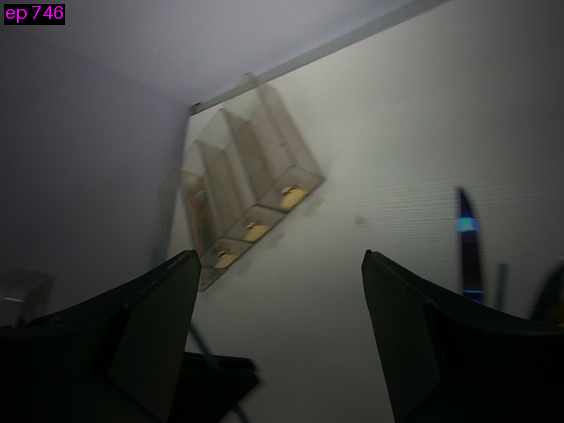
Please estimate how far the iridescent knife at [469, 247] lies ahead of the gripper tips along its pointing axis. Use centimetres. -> 10.7 centimeters
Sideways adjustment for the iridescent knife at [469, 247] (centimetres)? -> 18.0 centimeters right
